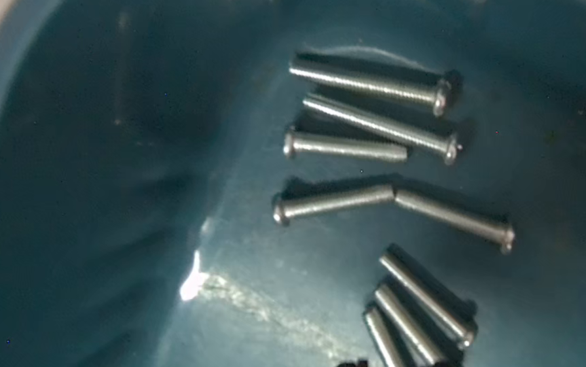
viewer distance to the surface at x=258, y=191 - 14cm
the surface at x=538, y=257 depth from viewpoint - 12cm
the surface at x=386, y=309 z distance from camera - 13cm
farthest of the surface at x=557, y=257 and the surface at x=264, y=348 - The surface at x=264, y=348
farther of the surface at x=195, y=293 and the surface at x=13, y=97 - The surface at x=195, y=293
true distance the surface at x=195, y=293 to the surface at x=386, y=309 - 6cm
